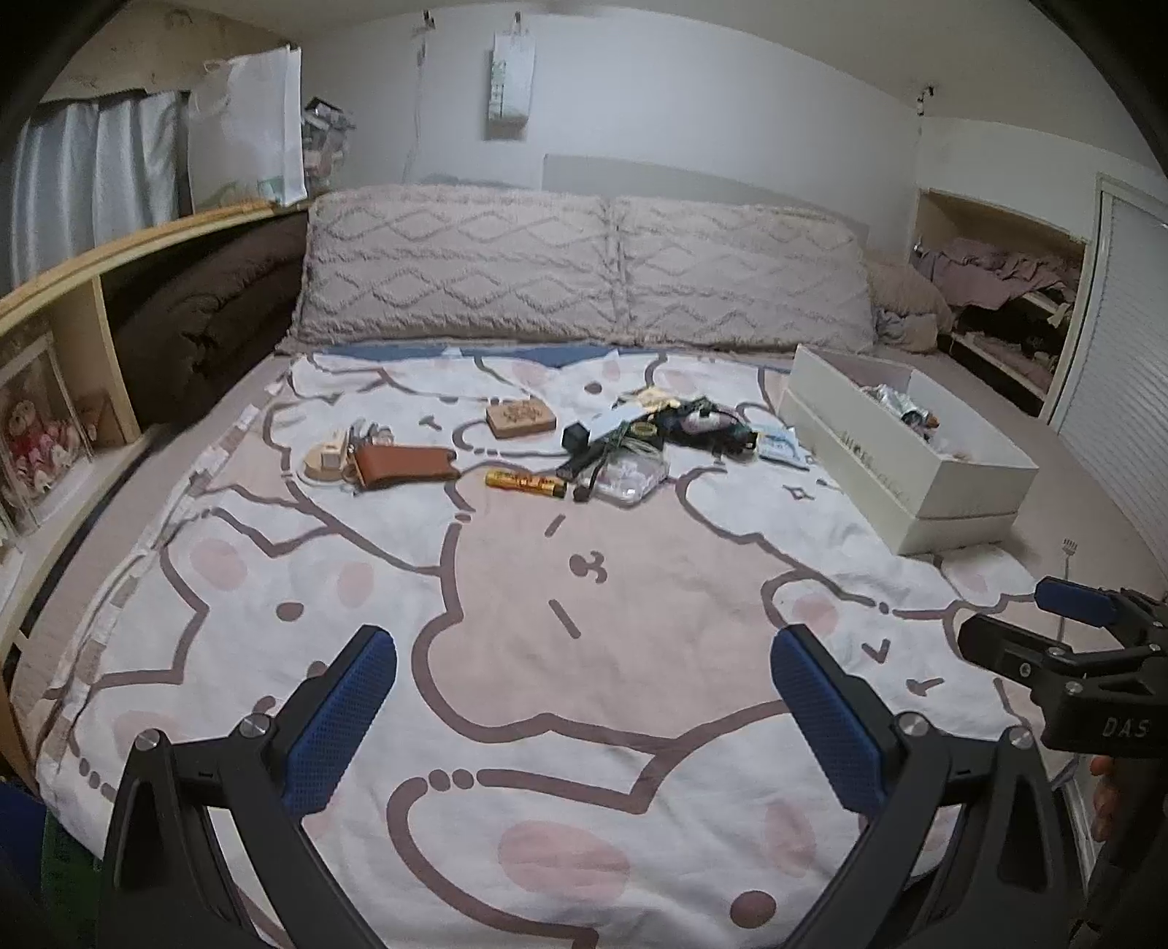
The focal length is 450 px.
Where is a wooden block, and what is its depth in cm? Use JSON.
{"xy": [512, 420], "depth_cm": 52.5}
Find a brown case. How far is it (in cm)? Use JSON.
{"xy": [383, 466], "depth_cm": 41.3}
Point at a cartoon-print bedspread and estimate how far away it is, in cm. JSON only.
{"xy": [582, 762], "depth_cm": 22.3}
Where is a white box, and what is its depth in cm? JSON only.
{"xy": [922, 498], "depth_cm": 34.2}
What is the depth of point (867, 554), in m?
0.374
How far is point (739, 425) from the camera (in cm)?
48.7
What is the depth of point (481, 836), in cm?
17.9
